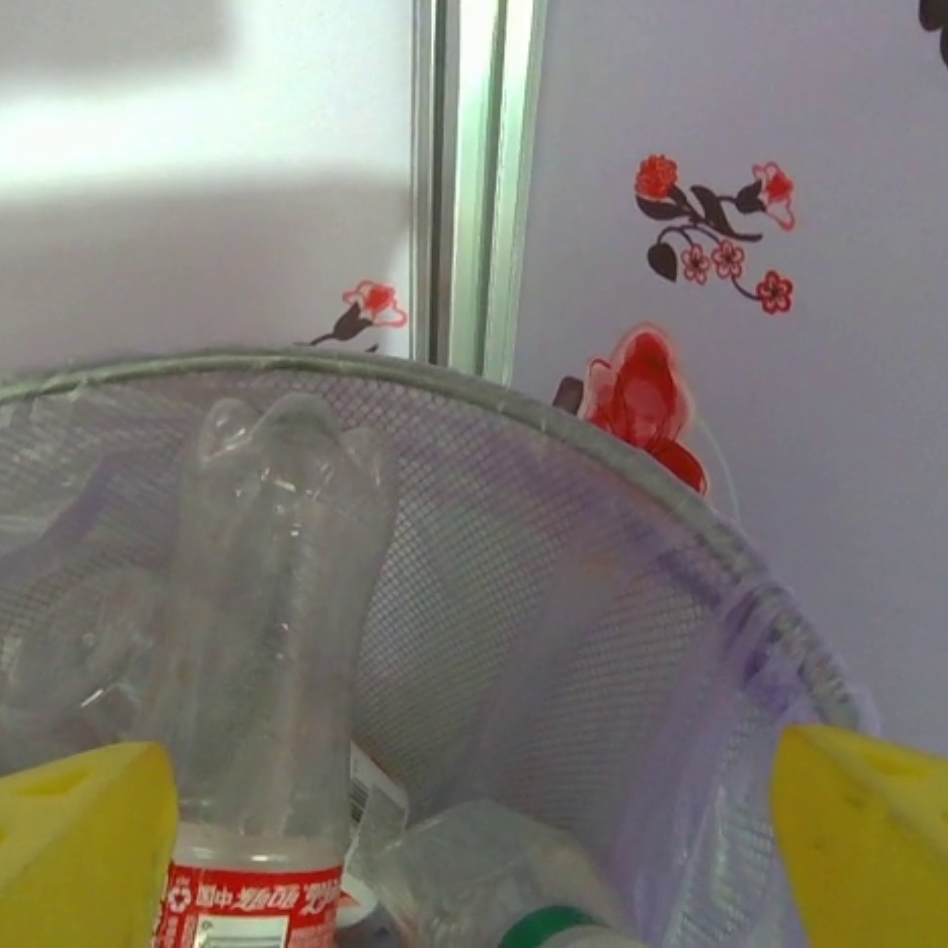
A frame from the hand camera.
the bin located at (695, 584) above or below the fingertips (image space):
above
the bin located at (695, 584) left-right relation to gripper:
right
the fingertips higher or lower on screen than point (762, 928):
higher
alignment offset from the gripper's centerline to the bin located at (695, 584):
right: 5.4 centimeters, then down: 3.1 centimeters
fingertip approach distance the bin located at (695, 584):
8.7 centimeters
